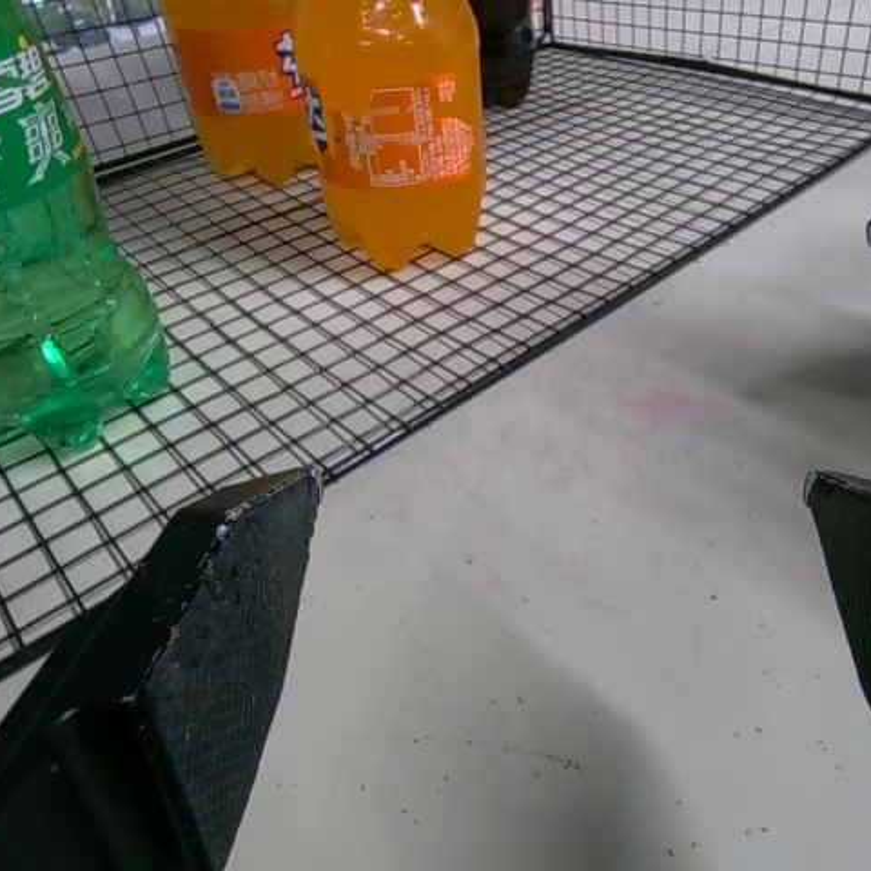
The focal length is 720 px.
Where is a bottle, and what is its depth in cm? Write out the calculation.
Position in the image: (39, 322)
Edge pixels: (44, 55), (44, 441)
Size in the image = 441 − 55 = 386 px
Actual size ≈ 9.7 cm
Distance = focal length × actual size / size in the image = 720 × 9.7 / 386 = 18.1 cm
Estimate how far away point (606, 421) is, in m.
0.197
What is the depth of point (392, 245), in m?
0.258
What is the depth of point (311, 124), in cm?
23.9
